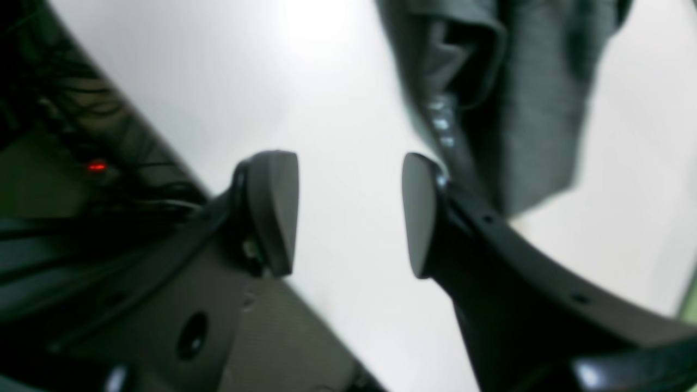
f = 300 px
What distance is the red light at x=97, y=165 from the camera at? Measure in mm.
699

For this image, is the t-shirt at x=523, y=98 less than 270mm away from the camera? Answer yes or no.
yes

How far from the red light at x=97, y=165 is the t-shirt at x=523, y=98? Measure in mm.
870

What's the camera depth reading for pixel x=562, y=131? Measure in mm.
206

Between pixel x=643, y=80 and pixel x=411, y=106, which is at greater depth?
pixel x=643, y=80

When you look at this picture and think about how far things are from the camera, which would you say is nearer, pixel x=274, y=363 or pixel x=526, y=109?
pixel x=526, y=109

Distance of pixel x=409, y=133 from camera < 110mm? Answer yes or no.
no

Pixel x=526, y=109 to pixel x=562, y=131, how far? Measure in mm.
35

